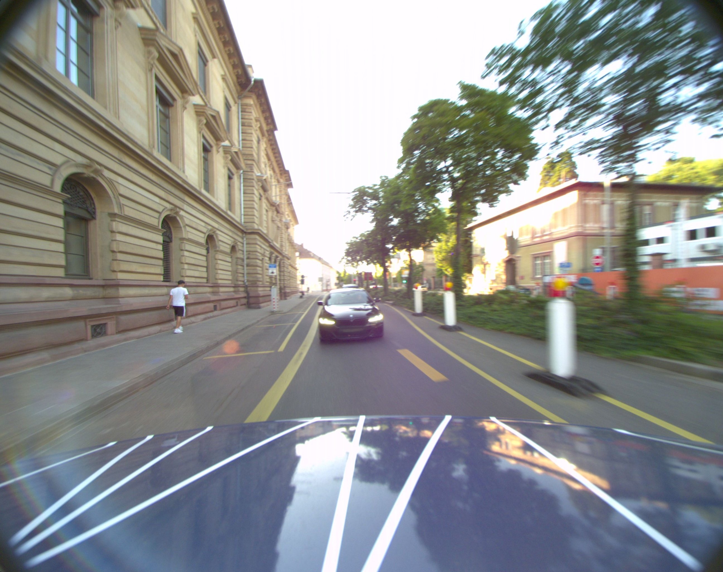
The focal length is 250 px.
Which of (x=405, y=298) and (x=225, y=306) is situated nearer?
(x=225, y=306)

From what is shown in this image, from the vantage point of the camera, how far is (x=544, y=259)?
26954 mm

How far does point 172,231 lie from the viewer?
1015cm

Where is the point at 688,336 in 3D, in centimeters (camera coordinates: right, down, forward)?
(541, 78, 421)

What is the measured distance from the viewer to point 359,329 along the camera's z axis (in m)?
6.71

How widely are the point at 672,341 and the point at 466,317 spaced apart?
5169 millimetres

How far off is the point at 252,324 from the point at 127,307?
4.97 meters

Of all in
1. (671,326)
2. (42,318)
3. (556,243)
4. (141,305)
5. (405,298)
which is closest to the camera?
(671,326)

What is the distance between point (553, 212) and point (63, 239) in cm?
3345

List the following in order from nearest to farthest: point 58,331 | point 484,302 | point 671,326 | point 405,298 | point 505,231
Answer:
point 671,326 < point 58,331 < point 484,302 < point 405,298 < point 505,231

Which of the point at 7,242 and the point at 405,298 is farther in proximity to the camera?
the point at 405,298

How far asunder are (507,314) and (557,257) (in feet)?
74.0

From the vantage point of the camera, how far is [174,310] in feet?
27.6

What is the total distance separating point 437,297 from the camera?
13660mm

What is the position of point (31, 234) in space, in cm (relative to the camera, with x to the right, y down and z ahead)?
(-646, -106, 495)

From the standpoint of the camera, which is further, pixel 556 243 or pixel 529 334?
pixel 556 243

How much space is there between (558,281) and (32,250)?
23028 mm

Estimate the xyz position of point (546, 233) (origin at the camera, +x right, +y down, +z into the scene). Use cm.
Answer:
(1944, -584, 2690)

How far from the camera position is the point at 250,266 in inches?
722

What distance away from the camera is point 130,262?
7.56m

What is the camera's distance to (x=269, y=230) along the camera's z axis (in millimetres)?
25313

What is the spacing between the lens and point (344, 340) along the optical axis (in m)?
6.85

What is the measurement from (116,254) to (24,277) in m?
2.29
